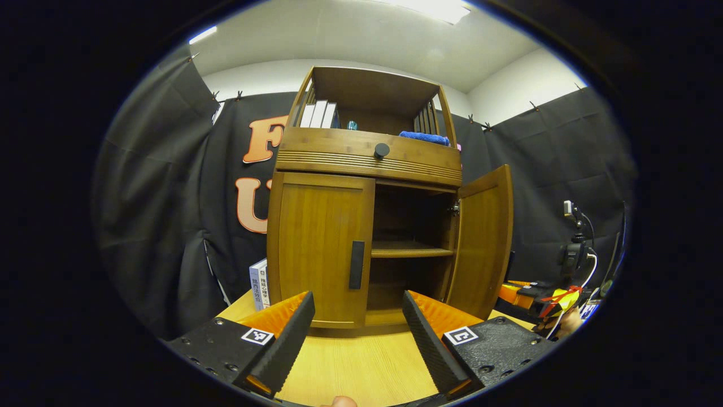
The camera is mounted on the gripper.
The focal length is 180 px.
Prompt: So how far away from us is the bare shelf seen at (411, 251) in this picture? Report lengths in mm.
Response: About 502 mm.

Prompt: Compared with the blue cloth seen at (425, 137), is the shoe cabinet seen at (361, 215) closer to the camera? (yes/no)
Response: Yes.

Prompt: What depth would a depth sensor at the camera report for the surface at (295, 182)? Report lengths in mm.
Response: About 444 mm.

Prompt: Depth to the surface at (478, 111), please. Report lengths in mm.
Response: About 1704 mm.

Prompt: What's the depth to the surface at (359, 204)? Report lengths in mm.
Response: About 471 mm.

